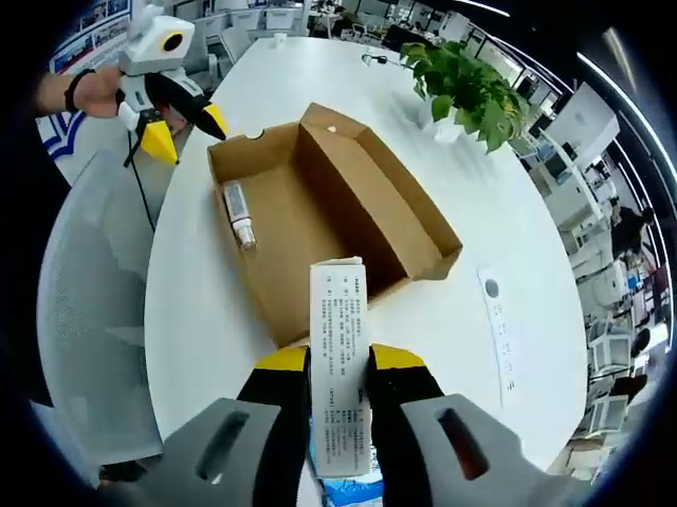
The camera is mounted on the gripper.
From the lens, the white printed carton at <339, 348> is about 9.5 cm away.
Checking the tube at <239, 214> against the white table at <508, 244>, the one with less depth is the tube.
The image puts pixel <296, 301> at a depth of 27.9 cm.
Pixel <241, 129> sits 41.1 cm from the camera.
